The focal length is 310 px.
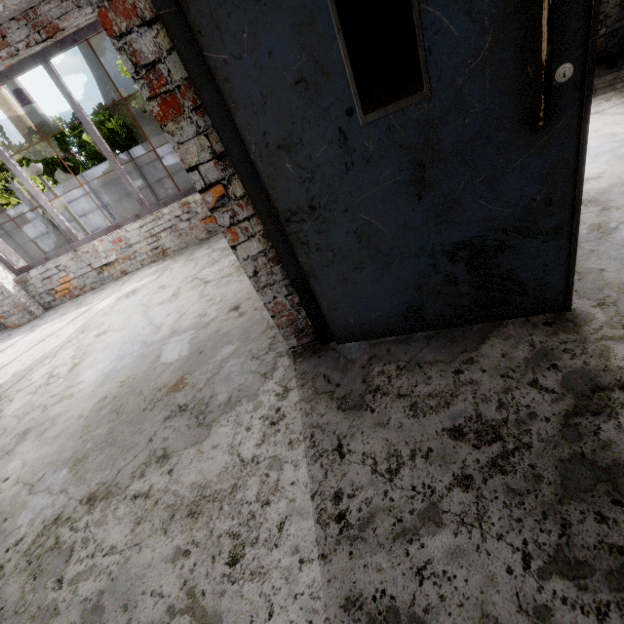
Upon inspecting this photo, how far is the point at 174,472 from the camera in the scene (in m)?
1.61

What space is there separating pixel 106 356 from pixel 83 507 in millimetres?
1737

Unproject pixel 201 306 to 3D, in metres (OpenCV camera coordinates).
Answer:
(-1.12, -0.05, 3.15)

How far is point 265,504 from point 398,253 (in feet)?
4.06

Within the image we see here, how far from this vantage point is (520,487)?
1017 mm

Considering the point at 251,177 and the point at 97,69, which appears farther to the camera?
the point at 97,69

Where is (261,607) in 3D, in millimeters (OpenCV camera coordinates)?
(-165, 973, 1026)

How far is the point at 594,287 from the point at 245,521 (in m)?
1.94

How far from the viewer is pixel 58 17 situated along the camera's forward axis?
12.2 feet

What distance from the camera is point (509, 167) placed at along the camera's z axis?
1.16 m

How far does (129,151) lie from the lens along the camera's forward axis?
17031mm

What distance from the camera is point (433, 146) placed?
3.82ft

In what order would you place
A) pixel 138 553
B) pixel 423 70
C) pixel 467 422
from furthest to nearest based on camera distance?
pixel 138 553 > pixel 467 422 > pixel 423 70

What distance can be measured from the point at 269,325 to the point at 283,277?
0.76 m

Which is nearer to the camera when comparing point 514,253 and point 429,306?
point 514,253

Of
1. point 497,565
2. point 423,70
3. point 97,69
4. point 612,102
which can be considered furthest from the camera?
point 97,69

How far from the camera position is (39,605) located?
4.33 ft

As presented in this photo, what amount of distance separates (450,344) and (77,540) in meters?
2.06

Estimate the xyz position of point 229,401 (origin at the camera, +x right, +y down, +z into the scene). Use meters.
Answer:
(-0.50, 0.54, 1.88)

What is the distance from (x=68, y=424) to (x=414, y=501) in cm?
254

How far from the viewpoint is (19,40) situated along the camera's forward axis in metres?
3.77

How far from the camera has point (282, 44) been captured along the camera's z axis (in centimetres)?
106

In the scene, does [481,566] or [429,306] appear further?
[429,306]
